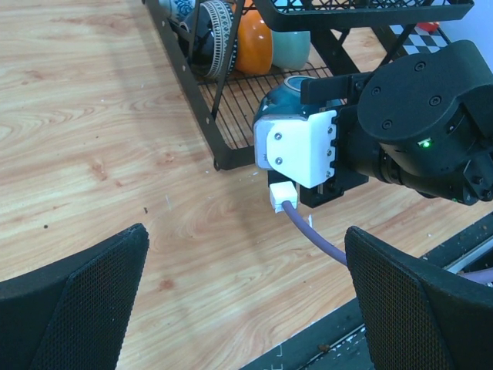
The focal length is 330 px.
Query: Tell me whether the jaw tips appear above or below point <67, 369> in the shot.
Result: The jaw tips appear above point <67, 369> in the shot.
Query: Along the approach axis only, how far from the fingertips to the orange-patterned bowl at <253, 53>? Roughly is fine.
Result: Close to 39 centimetres.
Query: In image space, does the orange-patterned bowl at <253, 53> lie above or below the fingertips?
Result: In the frame, the orange-patterned bowl at <253, 53> is above the fingertips.
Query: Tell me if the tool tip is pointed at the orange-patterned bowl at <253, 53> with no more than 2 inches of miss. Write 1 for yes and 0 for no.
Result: 0
